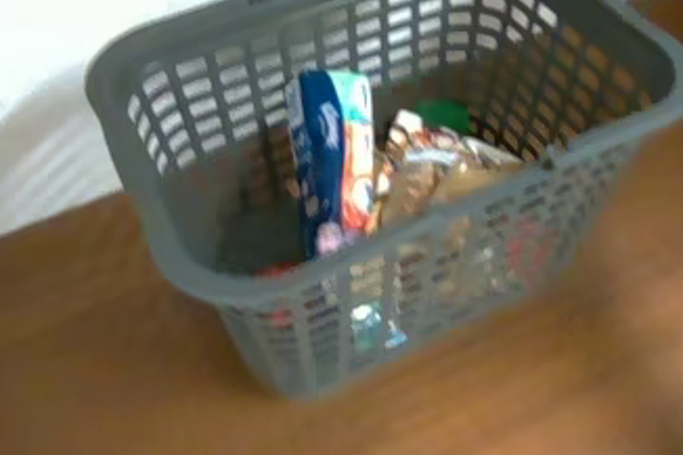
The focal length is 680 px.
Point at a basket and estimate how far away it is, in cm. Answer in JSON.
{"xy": [459, 15], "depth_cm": 72.3}
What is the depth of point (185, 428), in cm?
63.7
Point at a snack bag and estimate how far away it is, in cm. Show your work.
Pixel: (329, 97)
Endpoints: (297, 164), (374, 160)
Size in pixels = √((374 - 297)² + (164 - 160)²) = 77 px
Actual size ≈ 7.3 cm
Distance from the camera = focal length · actual size / size in pixels = 680 · 7.3 / 77 = 64.5 cm
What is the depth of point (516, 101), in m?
0.728
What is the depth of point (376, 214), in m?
0.627
